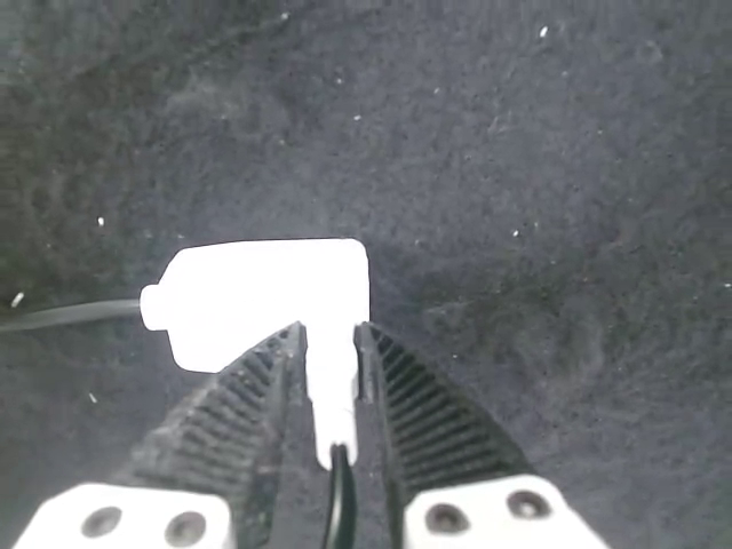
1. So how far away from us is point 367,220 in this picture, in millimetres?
The camera is 127 millimetres from point 367,220.
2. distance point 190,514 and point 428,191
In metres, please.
approx 0.083 metres
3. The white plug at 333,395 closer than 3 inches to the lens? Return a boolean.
False
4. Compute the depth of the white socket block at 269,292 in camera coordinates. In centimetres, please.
It's about 13.0 centimetres away.
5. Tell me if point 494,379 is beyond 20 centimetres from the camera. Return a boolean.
False
